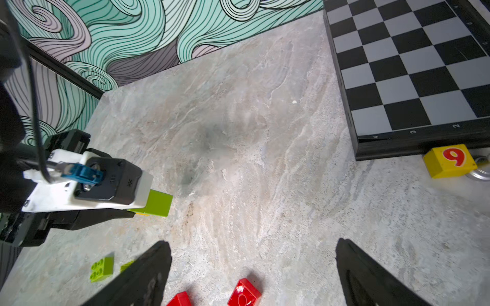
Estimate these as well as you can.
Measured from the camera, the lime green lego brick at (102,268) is 337 mm away.
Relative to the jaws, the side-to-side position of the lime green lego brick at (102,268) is 290 mm left.
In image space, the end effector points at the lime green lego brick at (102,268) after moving down.
